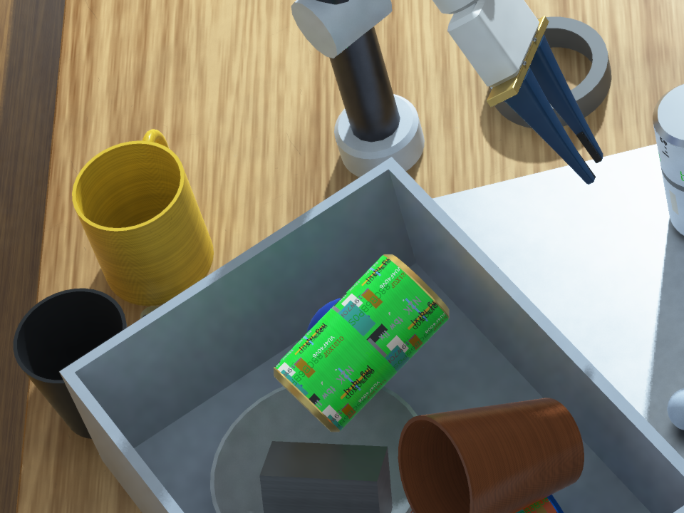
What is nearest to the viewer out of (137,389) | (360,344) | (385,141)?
(360,344)

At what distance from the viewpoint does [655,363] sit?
81.75 inches

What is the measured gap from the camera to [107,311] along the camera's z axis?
2114mm

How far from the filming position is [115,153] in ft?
7.204

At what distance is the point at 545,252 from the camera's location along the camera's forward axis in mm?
2162

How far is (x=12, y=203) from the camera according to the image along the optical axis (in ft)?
8.606

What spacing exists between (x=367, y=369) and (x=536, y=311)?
13.0cm

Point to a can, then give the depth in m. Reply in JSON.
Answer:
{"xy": [362, 342], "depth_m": 1.955}

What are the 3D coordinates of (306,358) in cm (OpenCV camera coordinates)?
(-2.5, 7.2, 196.0)

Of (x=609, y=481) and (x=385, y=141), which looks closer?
(x=609, y=481)

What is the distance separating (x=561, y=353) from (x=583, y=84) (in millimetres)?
345

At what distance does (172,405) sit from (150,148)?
0.702ft

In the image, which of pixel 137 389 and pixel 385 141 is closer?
pixel 137 389

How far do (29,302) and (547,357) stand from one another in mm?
784

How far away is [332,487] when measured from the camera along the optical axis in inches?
76.94

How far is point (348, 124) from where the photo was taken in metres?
2.242

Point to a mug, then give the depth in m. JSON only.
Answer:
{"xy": [133, 199], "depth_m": 2.241}

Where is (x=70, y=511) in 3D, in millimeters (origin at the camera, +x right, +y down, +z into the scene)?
(-207, 195, 2105)

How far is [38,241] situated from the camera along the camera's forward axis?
8.846 ft
